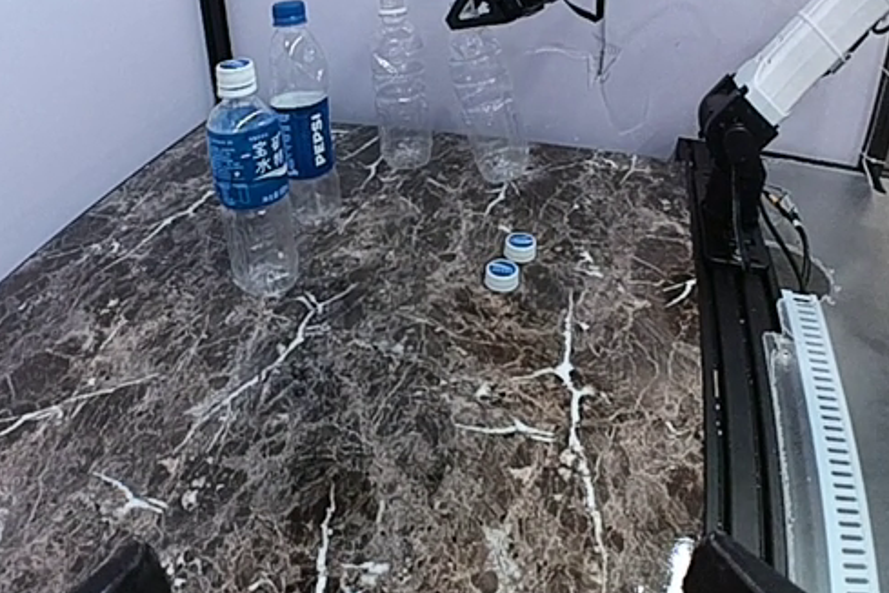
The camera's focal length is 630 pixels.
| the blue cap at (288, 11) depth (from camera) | 0.53 metres |
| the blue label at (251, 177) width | 0.06 metres |
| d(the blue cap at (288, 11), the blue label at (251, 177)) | 0.16 metres |
